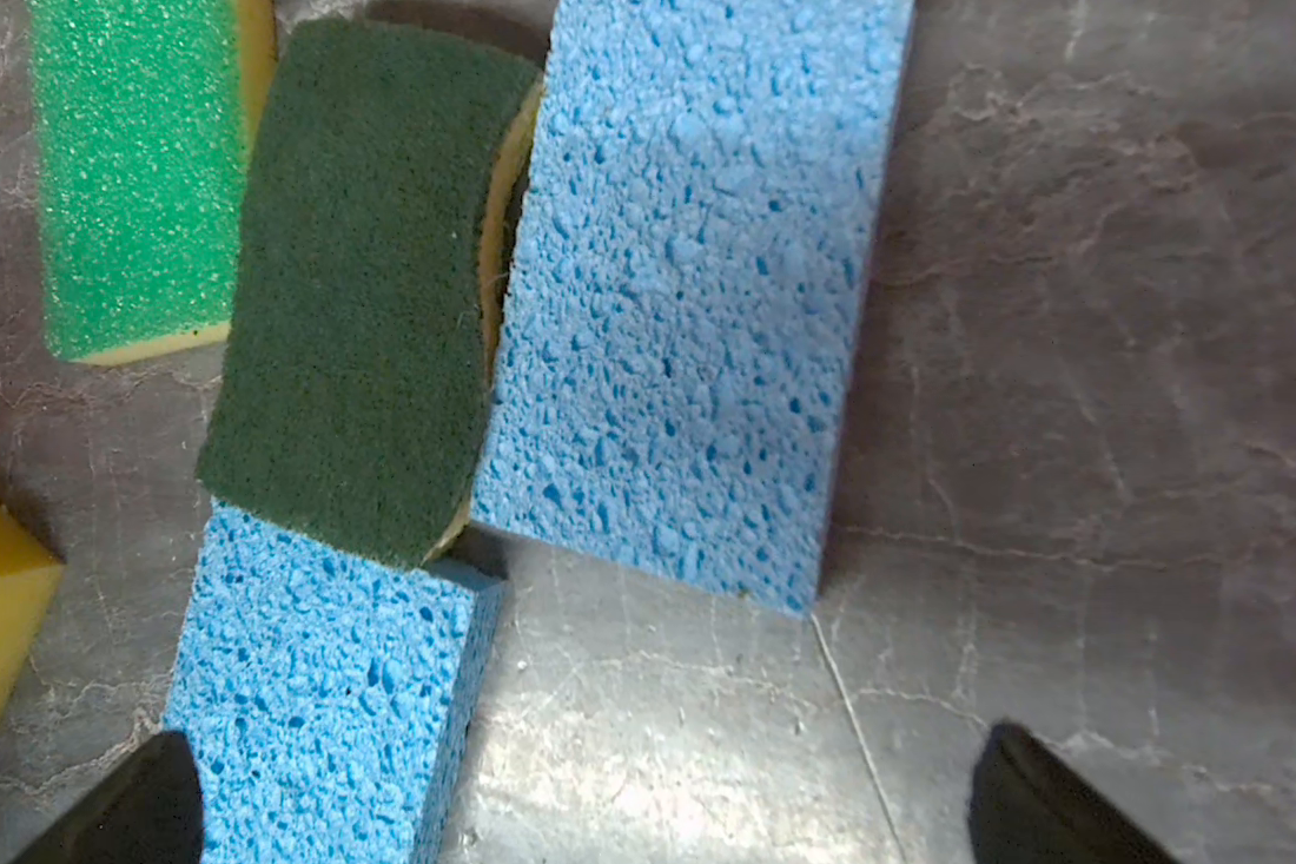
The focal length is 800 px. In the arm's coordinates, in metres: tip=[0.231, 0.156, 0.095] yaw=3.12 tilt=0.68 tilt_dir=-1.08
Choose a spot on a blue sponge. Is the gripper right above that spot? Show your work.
Blue sponge: at (718, 105)
Where the gripper would land: (707, 620)
Gap right in the image ~ 0.008 m
Gap up in the image ~ 0.101 m
Image right, in the arm's axes = (cos(yaw), sin(yaw)) = (cos(3.12), sin(3.12)) = (-1.000, 0.022)
Image up, in the arm's axes = (-sin(yaw), cos(yaw)) = (-0.022, -1.000)
Move = gap right * image right + gap up * image up = 0.008 * (-1.000, 0.022) + 0.101 * (-0.022, -1.000) = (-0.010, -0.101) m
Target = tip + move = (0.231, 0.156) + (-0.010, -0.101) = (0.221, 0.055) m
Distance to move = sqrt((-0.010)**2 + (-0.101)**2) = 0.101 m
Lined up (within 0.02 m)? 0.101 >= 0.02, so no
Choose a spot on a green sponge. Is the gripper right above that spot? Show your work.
Green sponge: at (152, 2)
Where the gripper would land: (707, 620)
Gap right in the image ~ -0.141 m
Gap up in the image ~ 0.145 m
Image right, in the arm's axes = (cos(yaw), sin(yaw)) = (cos(3.12), sin(3.12)) = (-1.000, 0.022)
Image up, in the arm's axes = (-sin(yaw), cos(yaw)) = (-0.022, -1.000)
Move = gap right * image right + gap up * image up = -0.141 * (-1.000, 0.022) + 0.145 * (-0.022, -1.000) = (0.138, -0.148) m
Target = tip + move = (0.231, 0.156) + (0.138, -0.148) = (0.369, 0.008) m
Distance to move = sqrt(0.138**2 + (-0.148)**2) = 0.202 m
Lined up (within 0.02 m)? 0.202 >= 0.02, so no
